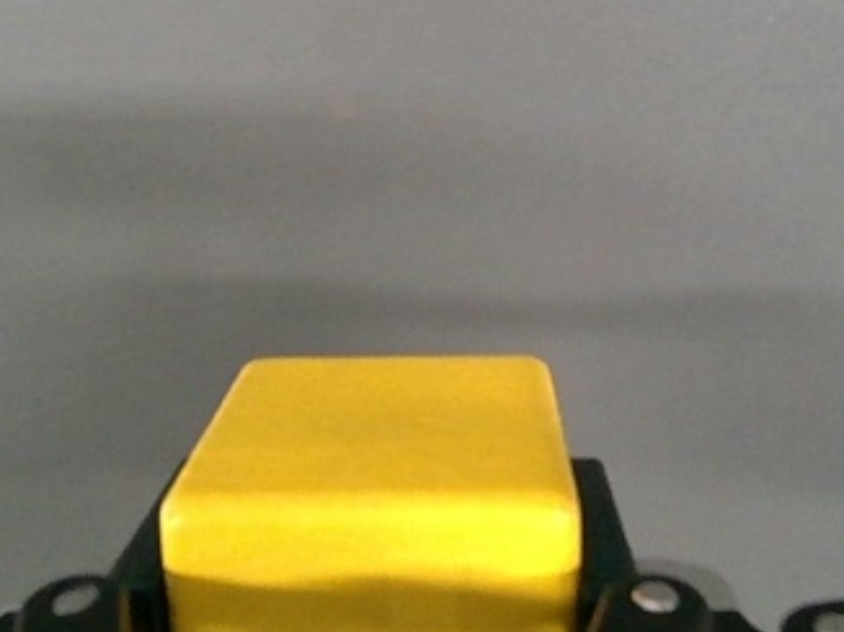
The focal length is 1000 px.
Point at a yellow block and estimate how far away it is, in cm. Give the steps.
Location: (367, 522)
Endpoints: (166, 571), (576, 571)
Apparent size = 576 − 166 = 410 px
Physical size ≈ 4.7 cm
Distance from the camera = focal length × physical size ÷ apparent size = 1000 × 4.7 ÷ 410 = 11.5 cm
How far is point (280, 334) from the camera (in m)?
0.28
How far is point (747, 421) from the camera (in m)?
0.28
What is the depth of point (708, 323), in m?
0.28
